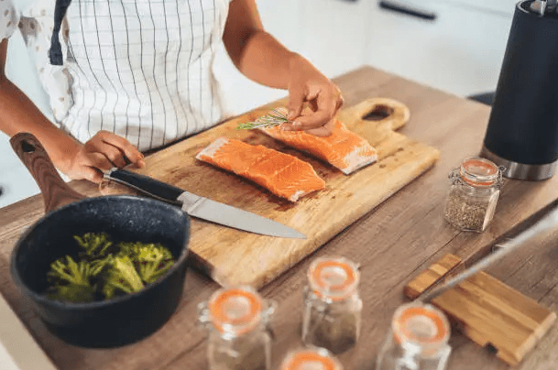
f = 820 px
### the depth at the salmon fillet located at (x=264, y=168)?
1.021m

### the depth at the glass spice jar located at (x=332, y=304)?
0.764m

### the depth at the chef's knife?
0.953m

### the depth at the orange jar lid located at (x=421, y=326)?
0.711m

### the depth at the black pot?
0.839m

### I'm curious how long the salmon fillet located at (x=264, y=168) is.
0.156m

